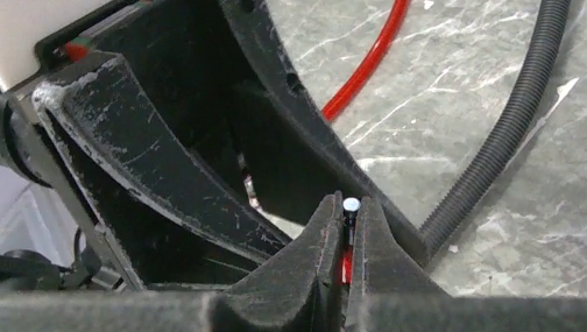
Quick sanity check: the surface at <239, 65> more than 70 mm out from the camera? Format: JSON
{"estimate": true}
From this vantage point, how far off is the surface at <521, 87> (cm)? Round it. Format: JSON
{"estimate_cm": 39}
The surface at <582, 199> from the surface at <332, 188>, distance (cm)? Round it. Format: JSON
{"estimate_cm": 26}
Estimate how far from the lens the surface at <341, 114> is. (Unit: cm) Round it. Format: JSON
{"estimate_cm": 52}
